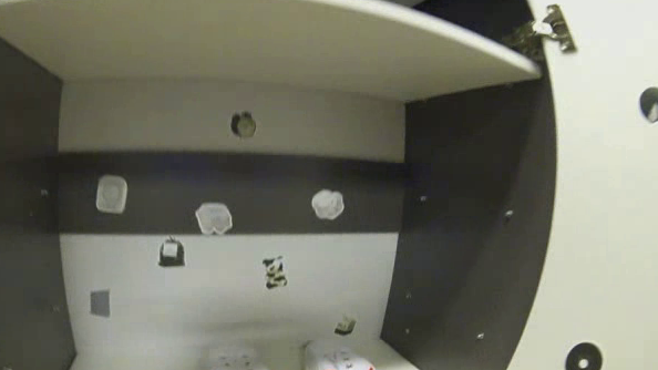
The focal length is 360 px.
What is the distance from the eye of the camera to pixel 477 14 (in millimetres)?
382

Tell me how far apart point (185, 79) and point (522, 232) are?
1.475ft

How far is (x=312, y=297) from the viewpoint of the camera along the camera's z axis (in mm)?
515

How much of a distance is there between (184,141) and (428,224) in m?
0.360

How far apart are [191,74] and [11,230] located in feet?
0.941

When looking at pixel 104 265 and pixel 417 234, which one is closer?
pixel 104 265

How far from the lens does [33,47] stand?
210 mm

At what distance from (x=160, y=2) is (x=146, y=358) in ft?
1.644

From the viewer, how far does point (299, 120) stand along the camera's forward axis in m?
0.489

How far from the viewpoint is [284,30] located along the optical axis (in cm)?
26.8

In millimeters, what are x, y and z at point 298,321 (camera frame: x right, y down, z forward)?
(-39, 238, 508)

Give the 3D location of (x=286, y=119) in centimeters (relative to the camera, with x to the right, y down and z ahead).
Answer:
(-5.5, -10.3, 47.9)

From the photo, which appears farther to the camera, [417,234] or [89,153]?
[417,234]

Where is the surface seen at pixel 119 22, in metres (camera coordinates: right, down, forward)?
(-0.146, -0.149, 0.210)

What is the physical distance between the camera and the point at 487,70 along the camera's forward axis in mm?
335

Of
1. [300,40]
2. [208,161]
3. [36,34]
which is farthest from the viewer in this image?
[208,161]

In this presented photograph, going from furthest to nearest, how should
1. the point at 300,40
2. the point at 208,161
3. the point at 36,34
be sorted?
the point at 208,161 → the point at 300,40 → the point at 36,34

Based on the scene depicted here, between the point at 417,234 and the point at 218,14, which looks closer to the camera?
the point at 218,14

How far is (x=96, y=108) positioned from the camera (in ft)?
1.203

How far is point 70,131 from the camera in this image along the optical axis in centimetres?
35.4

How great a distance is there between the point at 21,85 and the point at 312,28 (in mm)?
270

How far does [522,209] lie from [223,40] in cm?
35.5

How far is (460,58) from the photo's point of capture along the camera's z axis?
31.1 cm
